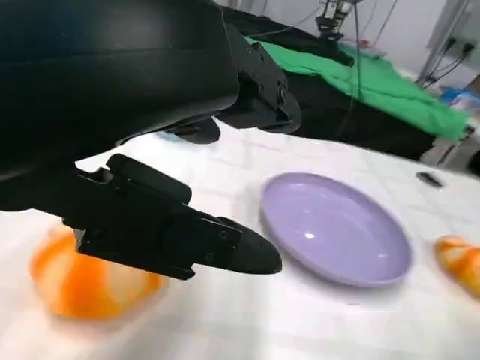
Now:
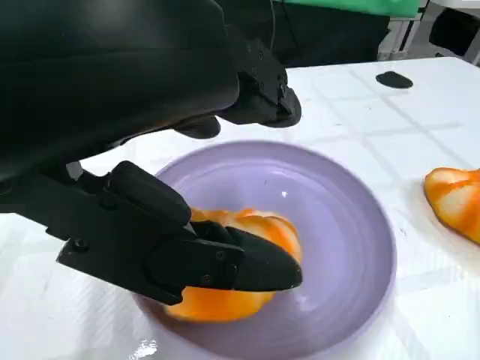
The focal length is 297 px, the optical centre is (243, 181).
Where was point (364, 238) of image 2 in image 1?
[392, 254]
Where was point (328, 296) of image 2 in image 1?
[365, 273]
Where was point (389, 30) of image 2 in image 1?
[433, 146]
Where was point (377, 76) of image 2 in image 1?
[416, 173]
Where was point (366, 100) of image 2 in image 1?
[406, 185]
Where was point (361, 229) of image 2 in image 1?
[391, 249]
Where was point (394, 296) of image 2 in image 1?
[404, 290]
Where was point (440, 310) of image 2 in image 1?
[431, 306]
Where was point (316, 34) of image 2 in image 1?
[377, 131]
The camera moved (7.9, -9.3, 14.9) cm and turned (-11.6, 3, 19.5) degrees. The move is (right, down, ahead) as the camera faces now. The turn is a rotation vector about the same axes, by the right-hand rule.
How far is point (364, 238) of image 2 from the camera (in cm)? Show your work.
Same point in image 1: (392, 254)
Lens distortion: small
Without the rotation = (392, 254) rotated by (11.6, -3, -19.5) degrees = (377, 144)
Disparity in y = 144 - 238 = -94 px
Pixels from centre = 144 - 181 = -37 px
Depth = (focal length * move down - pixels from centre * move ahead) / disparity = (297 * (-9.3) - (-37) * 14.9) / (-94) = (-2762.1 - (-551.3)) / (-94) = -2210.8 / (-94) = 23.5 cm
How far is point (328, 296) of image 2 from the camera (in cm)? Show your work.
Same point in image 1: (365, 273)
Lens distortion: small
Without the rotation = (365, 273) rotated by (11.6, -3, -19.5) degrees = (357, 169)
Disparity in y = 169 - 296 = -127 px
Pixels from centre = 169 - 181 = -12 px
Depth = (focal length * move down - pixels from centre * move ahead) / disparity = (297 * (-9.3) - (-12) * 14.9) / (-127) = (-2762.1 - (-178.8)) / (-127) = -2583.3 / (-127) = 20.3 cm
